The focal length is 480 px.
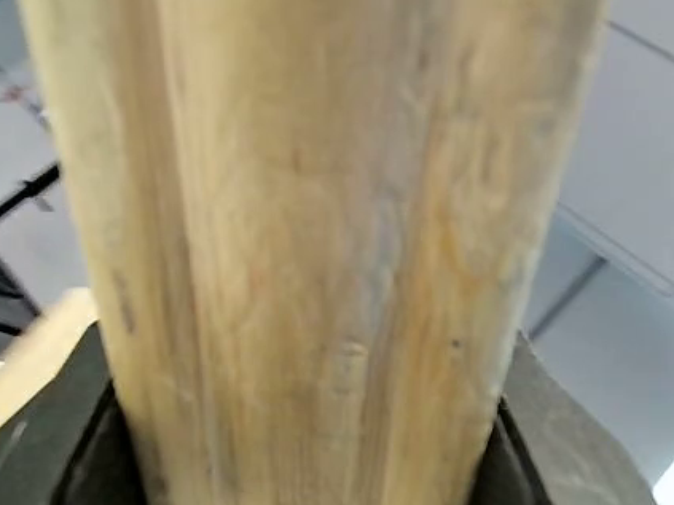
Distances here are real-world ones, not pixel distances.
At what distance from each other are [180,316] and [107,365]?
0.064ft

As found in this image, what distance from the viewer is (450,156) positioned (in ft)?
0.156

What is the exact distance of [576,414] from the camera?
2.50 inches

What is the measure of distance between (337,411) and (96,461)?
0.030 metres

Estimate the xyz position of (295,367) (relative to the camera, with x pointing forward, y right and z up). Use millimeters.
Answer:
(57, -5, -14)

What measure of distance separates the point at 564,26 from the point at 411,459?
1.99 inches

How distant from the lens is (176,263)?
53mm

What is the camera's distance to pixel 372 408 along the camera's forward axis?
0.193 feet

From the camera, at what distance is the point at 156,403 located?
2.35 inches

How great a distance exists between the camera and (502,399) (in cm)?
6.4

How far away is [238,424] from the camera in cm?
6.0

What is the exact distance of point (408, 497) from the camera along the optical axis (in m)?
0.064

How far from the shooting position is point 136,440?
0.063 metres

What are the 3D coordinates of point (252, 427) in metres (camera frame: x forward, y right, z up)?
(0.060, -0.011, -0.022)

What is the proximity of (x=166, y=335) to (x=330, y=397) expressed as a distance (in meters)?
0.021

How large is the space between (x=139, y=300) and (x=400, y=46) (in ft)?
0.127

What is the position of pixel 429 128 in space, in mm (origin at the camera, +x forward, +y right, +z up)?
(46, 9, 12)
